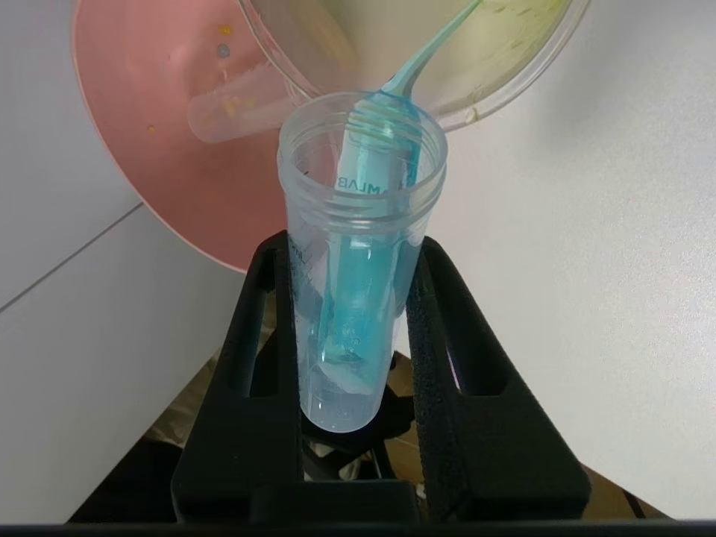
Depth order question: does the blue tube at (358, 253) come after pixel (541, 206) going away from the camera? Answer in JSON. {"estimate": false}
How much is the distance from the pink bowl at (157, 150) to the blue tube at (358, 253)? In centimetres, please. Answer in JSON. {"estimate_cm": 20.1}
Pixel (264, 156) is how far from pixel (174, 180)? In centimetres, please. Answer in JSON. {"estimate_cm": 5.4}
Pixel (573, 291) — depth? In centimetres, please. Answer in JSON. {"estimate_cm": 26.3}
